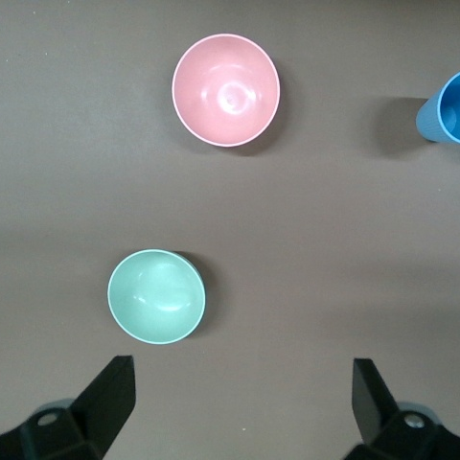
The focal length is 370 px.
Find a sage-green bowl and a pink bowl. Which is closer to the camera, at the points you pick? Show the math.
Sage-green bowl: at (155, 297), depth: about 55.6 cm
Pink bowl: at (227, 90), depth: about 50.3 cm
Depths: 50.3 < 55.6
Closer: pink bowl
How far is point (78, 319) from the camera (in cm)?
57.1
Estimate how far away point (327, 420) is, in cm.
57.7
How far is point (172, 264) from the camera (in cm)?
54.6
